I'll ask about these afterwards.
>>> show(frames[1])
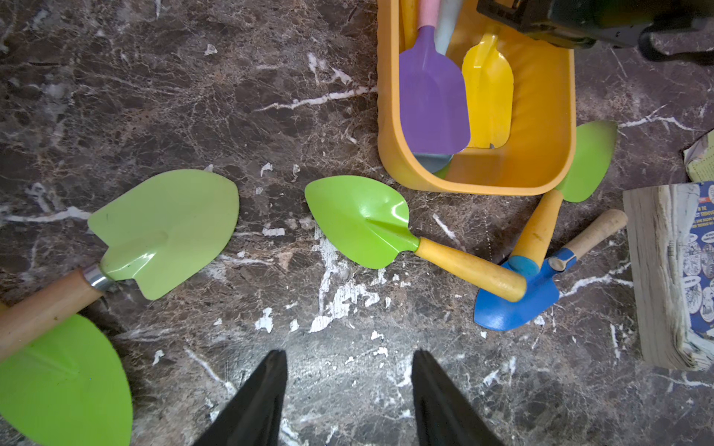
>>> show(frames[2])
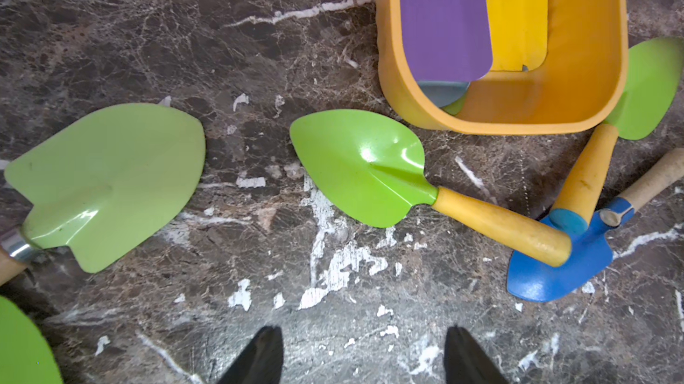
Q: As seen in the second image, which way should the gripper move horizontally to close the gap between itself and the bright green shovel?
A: Left
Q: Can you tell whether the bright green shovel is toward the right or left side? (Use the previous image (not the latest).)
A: Left
